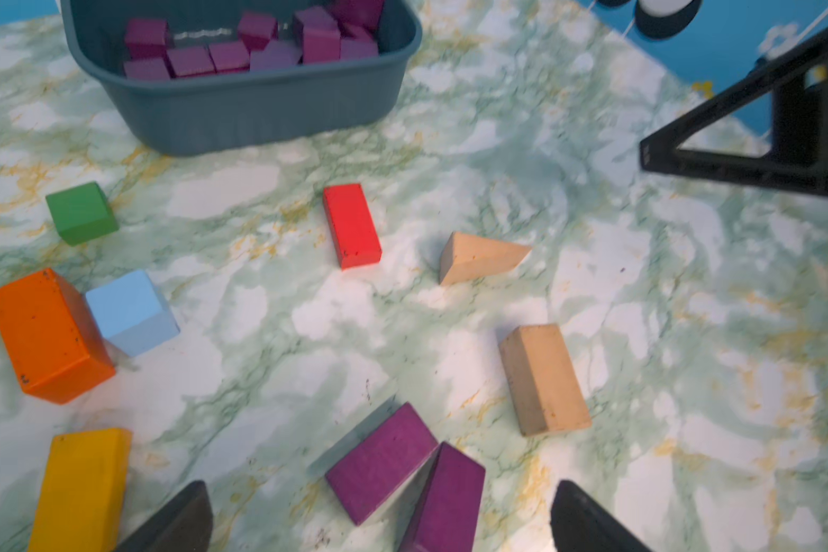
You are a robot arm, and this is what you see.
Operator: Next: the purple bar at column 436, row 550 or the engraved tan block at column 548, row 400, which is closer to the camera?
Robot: the purple bar
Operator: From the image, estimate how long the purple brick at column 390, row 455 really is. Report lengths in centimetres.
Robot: 5.9 centimeters
